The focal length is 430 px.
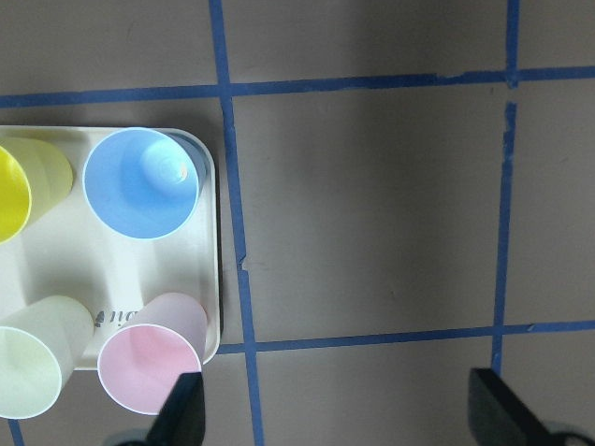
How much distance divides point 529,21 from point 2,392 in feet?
1.648

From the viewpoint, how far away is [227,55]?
349 mm

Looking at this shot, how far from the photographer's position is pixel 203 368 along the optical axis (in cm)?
42.2

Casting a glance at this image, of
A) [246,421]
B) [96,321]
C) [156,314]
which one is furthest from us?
[246,421]

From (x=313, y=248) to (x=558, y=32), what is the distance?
27.0 centimetres

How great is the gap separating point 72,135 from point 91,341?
0.627 feet

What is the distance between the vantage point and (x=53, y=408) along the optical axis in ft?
1.402

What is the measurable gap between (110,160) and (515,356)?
0.409 metres

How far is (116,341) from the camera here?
33.9 centimetres

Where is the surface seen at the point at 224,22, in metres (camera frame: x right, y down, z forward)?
(-0.057, -0.158, 0.343)

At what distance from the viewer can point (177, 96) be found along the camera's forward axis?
35.5 centimetres

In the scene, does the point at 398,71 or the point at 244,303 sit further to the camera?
the point at 244,303

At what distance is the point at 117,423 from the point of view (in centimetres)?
43.4

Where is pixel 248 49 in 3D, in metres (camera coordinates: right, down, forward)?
(-0.039, -0.139, 0.348)

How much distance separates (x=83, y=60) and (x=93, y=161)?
111 millimetres

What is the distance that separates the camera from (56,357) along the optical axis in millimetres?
322

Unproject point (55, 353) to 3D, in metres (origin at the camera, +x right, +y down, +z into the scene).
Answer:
(-0.179, 0.097, 0.322)

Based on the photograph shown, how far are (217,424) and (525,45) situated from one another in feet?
1.466

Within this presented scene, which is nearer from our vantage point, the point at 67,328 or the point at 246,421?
the point at 67,328

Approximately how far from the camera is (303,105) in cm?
36.1

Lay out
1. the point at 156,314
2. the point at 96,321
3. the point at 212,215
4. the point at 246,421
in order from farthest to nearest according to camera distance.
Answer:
1. the point at 246,421
2. the point at 96,321
3. the point at 212,215
4. the point at 156,314

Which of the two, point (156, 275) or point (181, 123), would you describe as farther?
point (156, 275)

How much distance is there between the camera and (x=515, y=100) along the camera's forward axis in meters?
0.365
